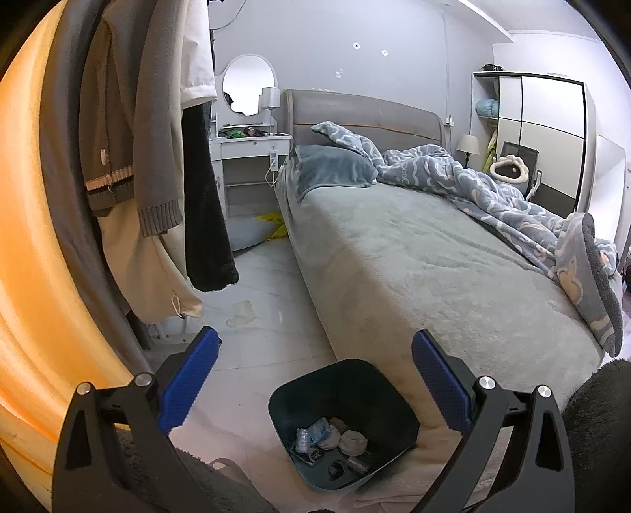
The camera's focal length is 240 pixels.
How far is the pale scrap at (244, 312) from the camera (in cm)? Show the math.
True size: about 10.4 cm
Endpoints: (229, 317), (253, 310)
Size in the image = sqrt((253 - 229)^2 + (317 - 310)^2) = 25 px
Depth = focal length * true size / size in the image = 240 * 10.4 / 25 = 99.8 cm
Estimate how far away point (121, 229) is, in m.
0.366
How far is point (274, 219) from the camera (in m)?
1.718
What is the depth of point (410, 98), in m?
1.836
